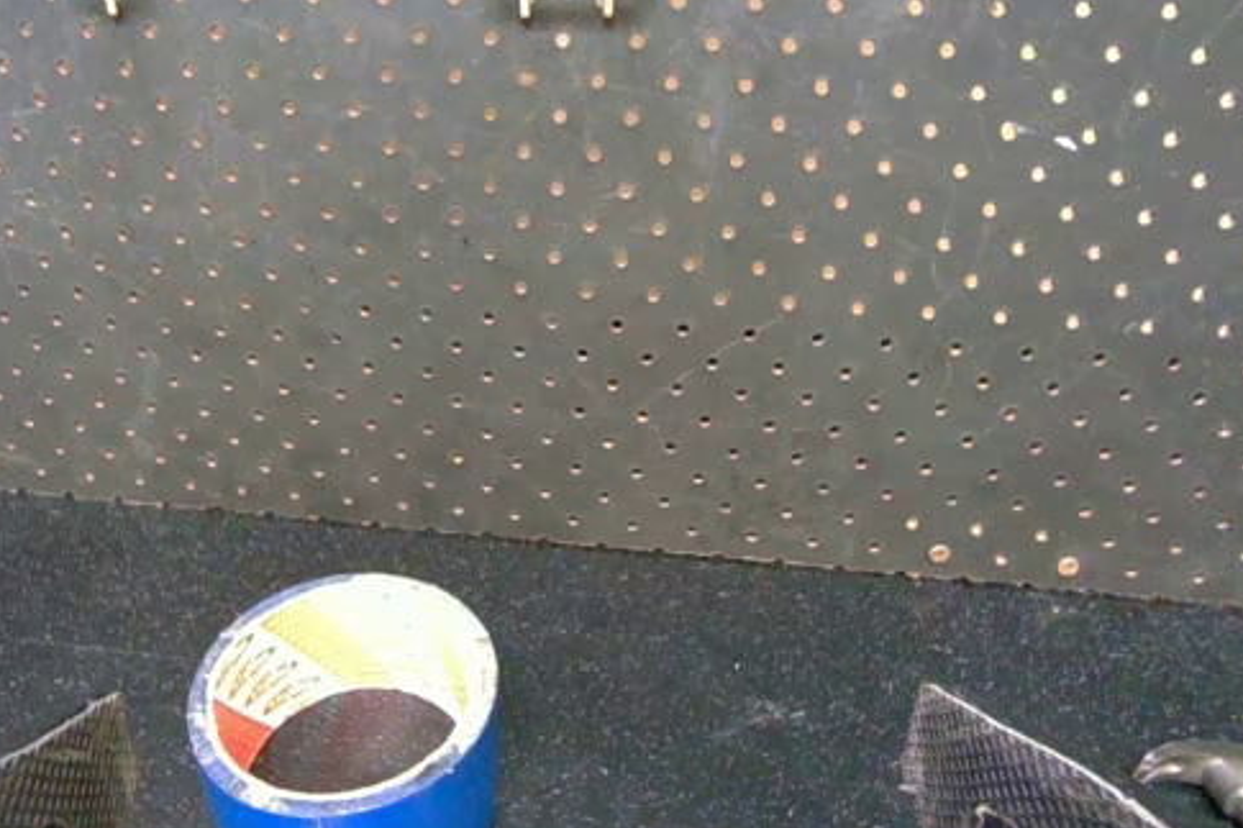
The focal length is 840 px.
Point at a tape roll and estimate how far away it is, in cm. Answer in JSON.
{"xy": [347, 729], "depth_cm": 28.7}
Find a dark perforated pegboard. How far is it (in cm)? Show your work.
Position in the image: (795, 270)
Edges: (525, 26), (525, 534)
Size in pixels = 534 - 26 = 508 px
Real size ≈ 20.4 cm
Distance from the camera = focal length · real size / size in pixels = 840 · 20.4 / 508 = 33.7 cm
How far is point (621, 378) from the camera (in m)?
0.34
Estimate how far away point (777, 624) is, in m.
0.33
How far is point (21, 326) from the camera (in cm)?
37.3
